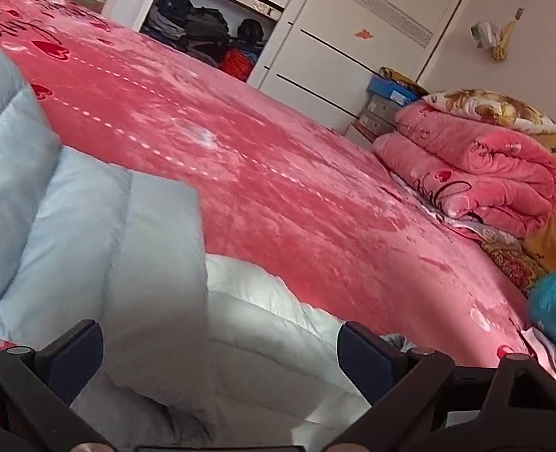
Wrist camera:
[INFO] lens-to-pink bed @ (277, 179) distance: 64 cm
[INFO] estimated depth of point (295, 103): 241 cm
